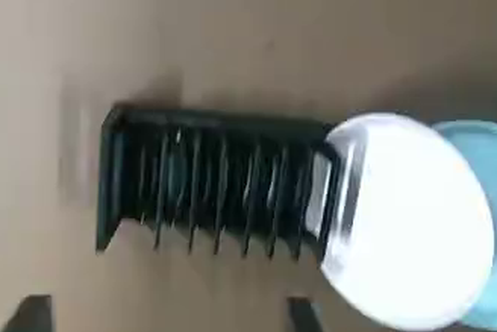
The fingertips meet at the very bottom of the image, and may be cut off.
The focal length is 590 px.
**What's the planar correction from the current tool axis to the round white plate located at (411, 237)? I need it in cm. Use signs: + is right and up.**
19.6, -10.3

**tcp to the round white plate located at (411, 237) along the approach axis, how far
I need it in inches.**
14.5

